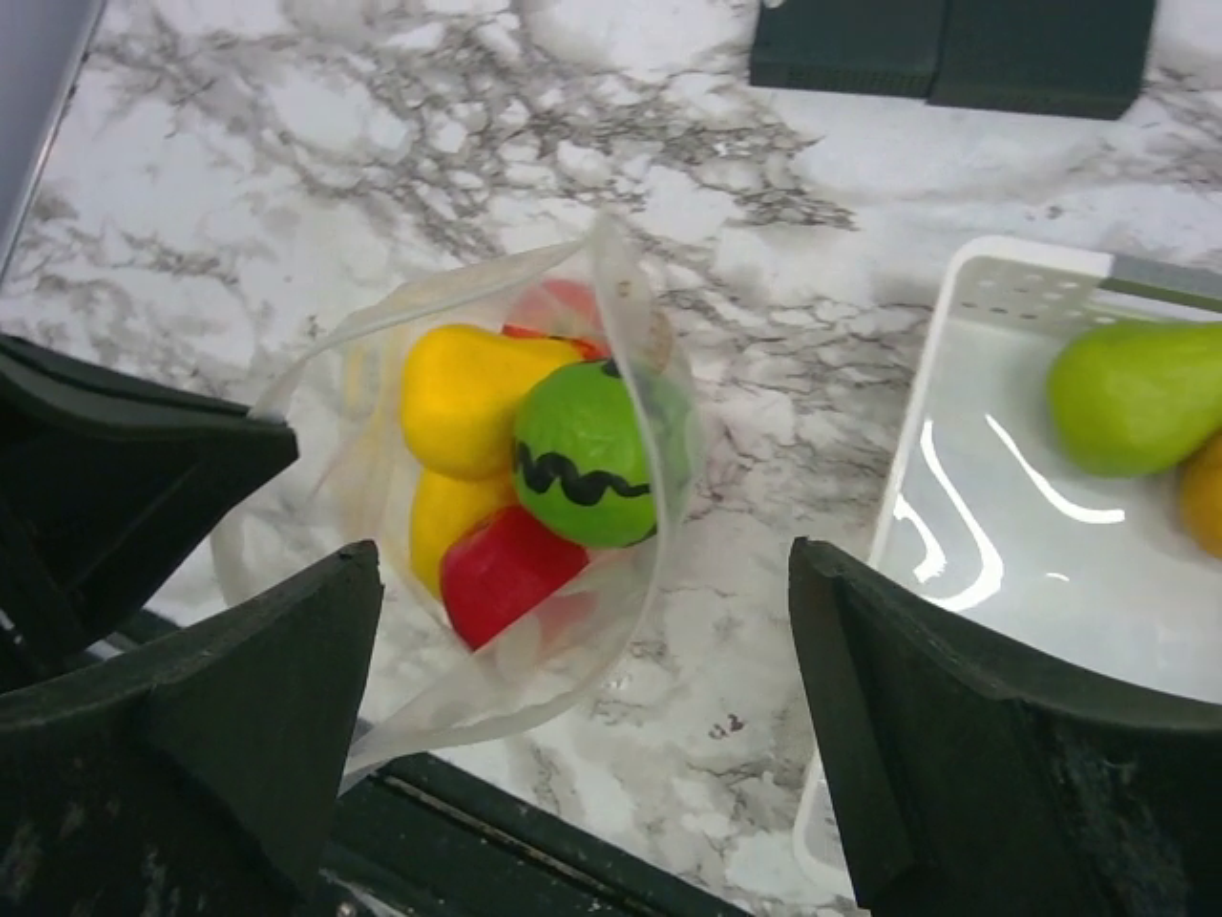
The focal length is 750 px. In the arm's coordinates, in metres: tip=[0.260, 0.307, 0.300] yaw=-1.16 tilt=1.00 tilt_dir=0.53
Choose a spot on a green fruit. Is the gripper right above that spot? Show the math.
Green fruit: pixel (579, 449)
Where the gripper would land: (710, 553)
Error right in the picture ≈ -0.035 m
Error up in the picture ≈ 0.040 m
Picture right, in the arm's axes = (cos(yaw), sin(yaw)) = (cos(-1.16), sin(-1.16)) = (0.399, -0.917)
Picture up, in the arm's axes = (-sin(yaw), cos(yaw)) = (0.917, 0.399)
Move = error right × picture right + error up × picture up = -0.035 × (0.399, -0.917) + 0.040 × (0.917, 0.399) = (0.023, 0.048) m
Target = tip + move = (0.260, 0.307) + (0.023, 0.048) = (0.283, 0.355) m
Distance to move = √(0.023² + 0.048²) = 0.053 m
Lined up (within 0.02 m)? 0.053 ≥ 0.02, so no
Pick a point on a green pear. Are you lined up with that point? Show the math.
Green pear: pixel (1135, 386)
Where the gripper would land: (710, 553)
Error right in the picture ≈ 0.195 m
Error up in the picture ≈ 0.069 m
Picture right, in the arm's axes = (cos(yaw), sin(yaw)) = (cos(-1.16), sin(-1.16)) = (0.399, -0.917)
Picture up, in the arm's axes = (-sin(yaw), cos(yaw)) = (0.917, 0.399)
Move = error right × picture right + error up × picture up = 0.195 × (0.399, -0.917) + 0.069 × (0.917, 0.399) = (0.141, -0.151) m
Target = tip + move = (0.260, 0.307) + (0.141, -0.151) = (0.401, 0.156) m
Distance to move = √(0.141² + (-0.151)²) = 0.207 m
Lined up (within 0.02 m)? 0.207 ≥ 0.02, so no
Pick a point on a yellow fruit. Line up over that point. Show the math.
Yellow fruit: pixel (468, 377)
Where the gripper would land: (710, 553)
Error right in the picture ≈ -0.096 m
Error up in the picture ≈ 0.082 m
Picture right, in the arm's axes = (cos(yaw), sin(yaw)) = (cos(-1.16), sin(-1.16)) = (0.399, -0.917)
Picture up, in the arm's axes = (-sin(yaw), cos(yaw)) = (0.917, 0.399)
Move = error right × picture right + error up × picture up = -0.096 × (0.399, -0.917) + 0.082 × (0.917, 0.399) = (0.037, 0.121) m
Target = tip + move = (0.260, 0.307) + (0.037, 0.121) = (0.297, 0.428) m
Distance to move = √(0.037² + 0.121²) = 0.127 m
Lined up already (within 0.02 m)? 0.127 ≥ 0.02, so no
